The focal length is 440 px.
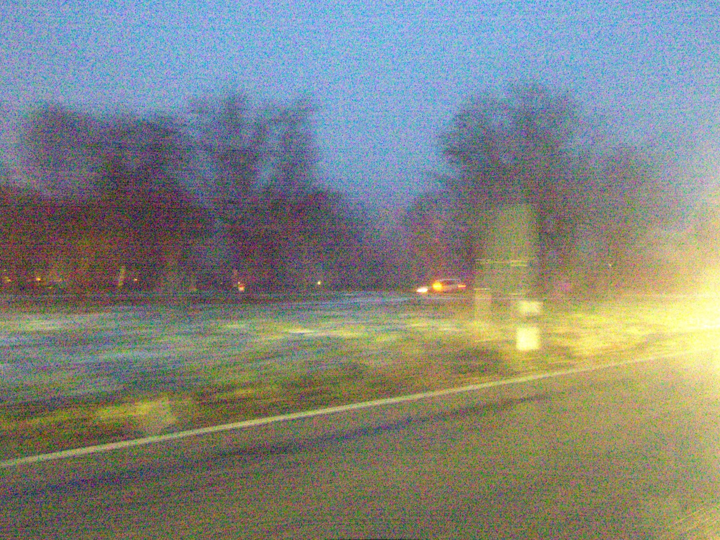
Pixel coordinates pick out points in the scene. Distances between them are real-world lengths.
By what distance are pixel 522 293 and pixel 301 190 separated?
1447cm

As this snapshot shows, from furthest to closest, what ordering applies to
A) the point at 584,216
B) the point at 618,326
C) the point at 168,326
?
the point at 584,216
the point at 618,326
the point at 168,326

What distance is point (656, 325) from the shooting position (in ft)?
37.4

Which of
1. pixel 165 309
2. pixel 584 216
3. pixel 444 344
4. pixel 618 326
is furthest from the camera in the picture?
pixel 584 216

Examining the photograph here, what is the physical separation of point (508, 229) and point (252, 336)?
5.43 meters

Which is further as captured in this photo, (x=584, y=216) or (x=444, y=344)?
(x=584, y=216)

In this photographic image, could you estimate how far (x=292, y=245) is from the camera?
22.6 metres

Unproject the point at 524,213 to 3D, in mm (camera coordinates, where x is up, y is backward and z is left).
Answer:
(1042, -8473, -3204)

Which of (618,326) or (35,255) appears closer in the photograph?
(618,326)

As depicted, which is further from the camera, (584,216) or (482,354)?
(584,216)

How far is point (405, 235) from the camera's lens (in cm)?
2676

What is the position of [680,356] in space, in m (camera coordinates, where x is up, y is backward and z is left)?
(-1.48, -7.62, -5.70)

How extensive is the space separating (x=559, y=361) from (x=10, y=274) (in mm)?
73196

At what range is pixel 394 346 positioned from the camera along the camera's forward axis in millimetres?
7702

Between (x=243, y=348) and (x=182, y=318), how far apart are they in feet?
17.4

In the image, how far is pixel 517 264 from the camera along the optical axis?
8543 millimetres

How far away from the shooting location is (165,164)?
1818 cm

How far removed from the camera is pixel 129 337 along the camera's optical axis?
817cm

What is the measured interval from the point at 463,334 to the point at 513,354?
181 cm

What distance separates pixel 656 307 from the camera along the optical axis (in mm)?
16920

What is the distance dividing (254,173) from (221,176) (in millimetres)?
2671

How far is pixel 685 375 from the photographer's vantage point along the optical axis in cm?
628

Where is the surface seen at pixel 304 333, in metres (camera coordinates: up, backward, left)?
(-1.21, -8.77, 1.09)
